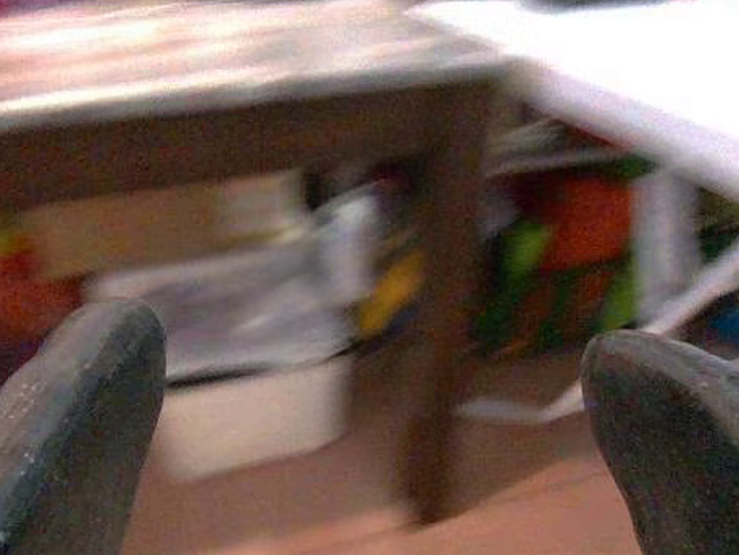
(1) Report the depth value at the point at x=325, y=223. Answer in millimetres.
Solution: Around 1138 millimetres
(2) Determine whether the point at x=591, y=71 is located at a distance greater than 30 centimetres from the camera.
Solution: Yes
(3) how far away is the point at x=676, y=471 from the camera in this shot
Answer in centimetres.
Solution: Around 8.0 centimetres
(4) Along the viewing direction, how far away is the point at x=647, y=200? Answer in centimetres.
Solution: Around 85.0 centimetres
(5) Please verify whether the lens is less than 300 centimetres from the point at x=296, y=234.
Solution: Yes
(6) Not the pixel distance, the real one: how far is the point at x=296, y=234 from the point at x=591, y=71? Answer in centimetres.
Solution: Around 69.3 centimetres
